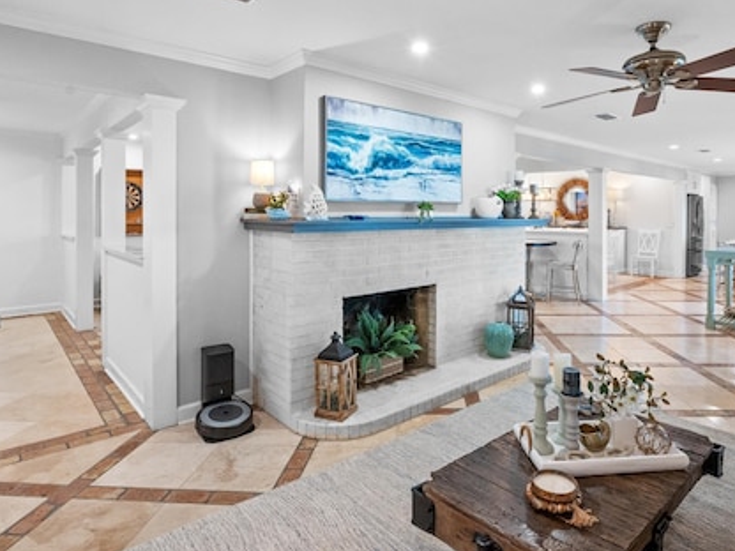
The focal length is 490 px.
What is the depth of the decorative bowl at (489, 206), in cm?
458.6
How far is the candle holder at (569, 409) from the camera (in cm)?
197.8
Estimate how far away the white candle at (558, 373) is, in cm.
207.6
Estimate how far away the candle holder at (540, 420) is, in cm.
194.6
